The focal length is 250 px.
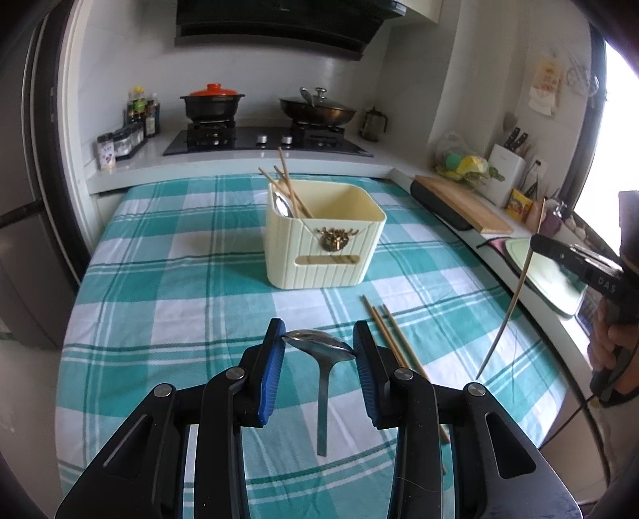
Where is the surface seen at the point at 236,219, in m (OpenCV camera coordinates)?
(-0.169, -0.093, 0.490)

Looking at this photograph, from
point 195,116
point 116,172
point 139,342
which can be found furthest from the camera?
point 195,116

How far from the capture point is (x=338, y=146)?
88.6cm

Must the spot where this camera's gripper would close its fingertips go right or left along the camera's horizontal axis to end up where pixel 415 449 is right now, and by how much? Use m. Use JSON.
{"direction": "right", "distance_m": 0.024}

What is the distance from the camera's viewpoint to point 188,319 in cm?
29.5

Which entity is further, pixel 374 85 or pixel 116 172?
pixel 374 85

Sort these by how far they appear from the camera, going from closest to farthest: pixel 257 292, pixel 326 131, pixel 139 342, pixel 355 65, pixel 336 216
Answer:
1. pixel 139 342
2. pixel 257 292
3. pixel 336 216
4. pixel 326 131
5. pixel 355 65

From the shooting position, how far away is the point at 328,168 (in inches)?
29.25

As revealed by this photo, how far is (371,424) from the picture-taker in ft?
0.76

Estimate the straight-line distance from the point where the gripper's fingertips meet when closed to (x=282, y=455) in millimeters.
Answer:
174

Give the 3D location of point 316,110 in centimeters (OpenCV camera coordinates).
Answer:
(-0.2, -55.3, 76.7)

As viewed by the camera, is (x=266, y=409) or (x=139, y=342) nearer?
(x=266, y=409)

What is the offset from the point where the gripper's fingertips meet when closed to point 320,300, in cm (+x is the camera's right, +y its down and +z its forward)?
(0.5, 1.9, 23.8)

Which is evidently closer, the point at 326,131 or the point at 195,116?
the point at 195,116

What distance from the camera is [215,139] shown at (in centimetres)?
74.9

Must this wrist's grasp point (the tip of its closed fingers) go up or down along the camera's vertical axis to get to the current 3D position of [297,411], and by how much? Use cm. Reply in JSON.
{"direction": "down", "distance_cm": 12.6}

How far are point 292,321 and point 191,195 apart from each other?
1.417 feet

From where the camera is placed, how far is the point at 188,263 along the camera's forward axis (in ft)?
1.22

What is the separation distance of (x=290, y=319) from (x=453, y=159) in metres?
0.91

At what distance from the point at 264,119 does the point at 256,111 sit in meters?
0.06

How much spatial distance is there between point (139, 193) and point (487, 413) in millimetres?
747

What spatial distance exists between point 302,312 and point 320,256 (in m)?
0.08

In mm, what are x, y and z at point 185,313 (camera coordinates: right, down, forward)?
(-180, 68, 300)

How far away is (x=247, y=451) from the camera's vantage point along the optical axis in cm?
18.9

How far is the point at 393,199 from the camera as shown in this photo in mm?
720

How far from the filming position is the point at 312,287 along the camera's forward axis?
378 millimetres

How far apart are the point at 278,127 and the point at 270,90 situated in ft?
0.68
